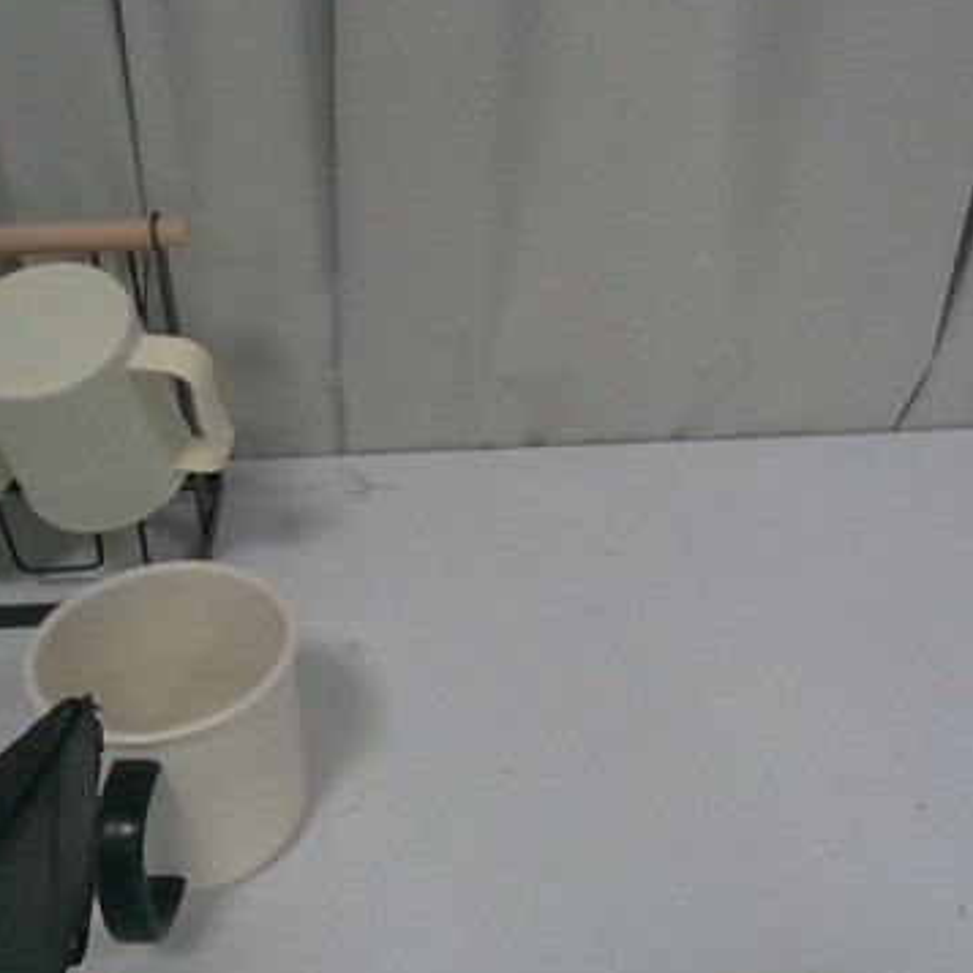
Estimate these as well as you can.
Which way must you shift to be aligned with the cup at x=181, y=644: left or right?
Left
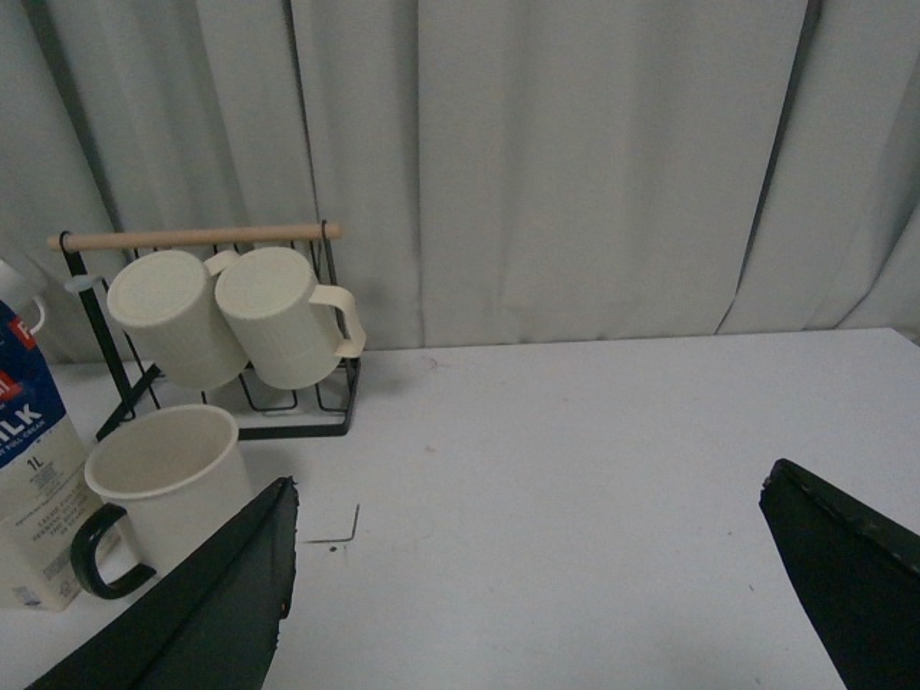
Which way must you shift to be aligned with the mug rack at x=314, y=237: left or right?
Left
